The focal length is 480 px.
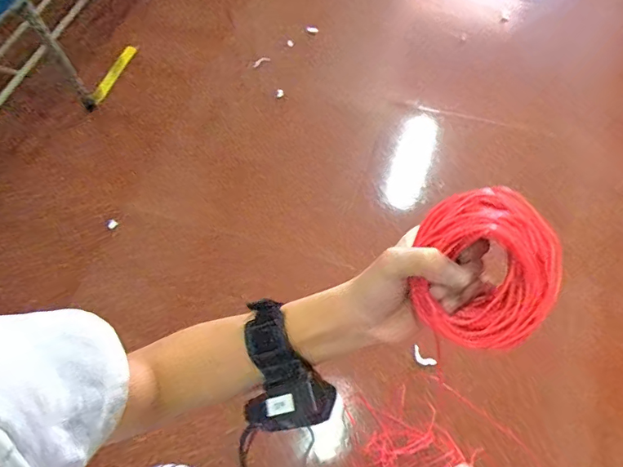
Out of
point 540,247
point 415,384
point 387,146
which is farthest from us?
point 387,146

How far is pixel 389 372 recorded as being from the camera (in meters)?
1.036

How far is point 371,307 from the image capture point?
33.7cm

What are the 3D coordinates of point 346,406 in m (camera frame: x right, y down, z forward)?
(0.076, 0.376, 1.041)

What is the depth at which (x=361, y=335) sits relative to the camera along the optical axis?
1.154ft

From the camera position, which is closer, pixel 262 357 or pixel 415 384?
pixel 262 357

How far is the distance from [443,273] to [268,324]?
0.154 m

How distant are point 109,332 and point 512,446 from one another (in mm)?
965

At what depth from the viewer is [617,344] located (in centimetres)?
121.9

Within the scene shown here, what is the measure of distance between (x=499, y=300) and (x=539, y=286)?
0.026 metres

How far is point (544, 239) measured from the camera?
0.920 ft

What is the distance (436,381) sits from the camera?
1.092m

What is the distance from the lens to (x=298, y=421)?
1.165 ft

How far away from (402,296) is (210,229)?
2.657 feet

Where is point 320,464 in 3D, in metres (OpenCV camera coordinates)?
(0.019, 0.498, 1.034)

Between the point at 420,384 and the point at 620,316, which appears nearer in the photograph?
the point at 420,384

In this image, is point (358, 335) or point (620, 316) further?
point (620, 316)

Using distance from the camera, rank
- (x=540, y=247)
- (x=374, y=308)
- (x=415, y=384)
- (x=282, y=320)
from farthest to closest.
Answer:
(x=415, y=384) > (x=282, y=320) > (x=374, y=308) > (x=540, y=247)

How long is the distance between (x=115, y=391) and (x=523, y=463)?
0.964m

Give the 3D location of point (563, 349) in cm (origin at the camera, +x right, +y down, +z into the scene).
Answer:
(66.7, 30.8, 126.9)

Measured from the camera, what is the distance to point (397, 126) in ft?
5.409

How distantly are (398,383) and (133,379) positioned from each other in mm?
765

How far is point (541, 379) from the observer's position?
1.277 meters
